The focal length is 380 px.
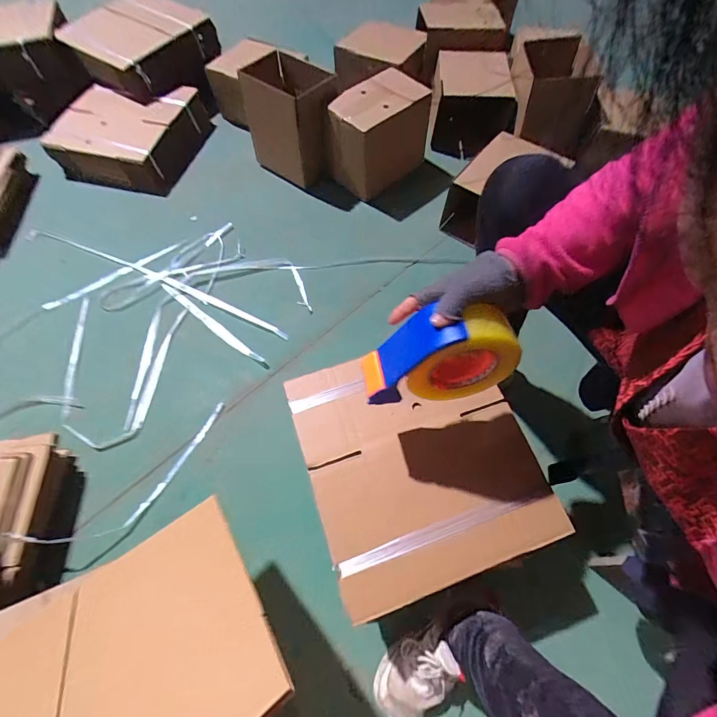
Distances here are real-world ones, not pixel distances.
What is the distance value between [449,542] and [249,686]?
29.5cm

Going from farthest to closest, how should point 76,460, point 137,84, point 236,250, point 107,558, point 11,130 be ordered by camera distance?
point 11,130, point 137,84, point 236,250, point 76,460, point 107,558

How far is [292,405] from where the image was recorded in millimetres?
590

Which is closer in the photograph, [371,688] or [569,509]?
[371,688]

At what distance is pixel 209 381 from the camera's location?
0.82m

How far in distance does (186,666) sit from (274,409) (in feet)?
1.44

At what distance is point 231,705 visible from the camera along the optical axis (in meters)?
0.44

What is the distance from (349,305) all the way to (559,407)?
498 millimetres

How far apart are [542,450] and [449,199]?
0.65 meters

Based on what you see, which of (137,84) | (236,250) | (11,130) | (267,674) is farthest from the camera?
(11,130)

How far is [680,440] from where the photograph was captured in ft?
0.82

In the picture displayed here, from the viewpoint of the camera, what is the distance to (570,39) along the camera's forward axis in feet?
3.31

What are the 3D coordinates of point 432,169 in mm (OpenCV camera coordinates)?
(233, -590, 1188)

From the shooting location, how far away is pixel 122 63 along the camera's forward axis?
3.562 ft

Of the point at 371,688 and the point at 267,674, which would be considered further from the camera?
the point at 371,688

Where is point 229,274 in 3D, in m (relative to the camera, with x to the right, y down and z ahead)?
(-0.323, -0.209, 0.948)

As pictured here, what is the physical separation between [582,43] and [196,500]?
1.44 m

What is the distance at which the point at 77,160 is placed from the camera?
3.552 ft

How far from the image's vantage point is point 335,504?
519 millimetres

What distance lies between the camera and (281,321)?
34.73 inches

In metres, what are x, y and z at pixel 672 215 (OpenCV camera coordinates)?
(0.315, -0.143, 0.381)

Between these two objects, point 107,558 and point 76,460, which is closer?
point 107,558

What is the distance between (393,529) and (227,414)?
1.441 ft
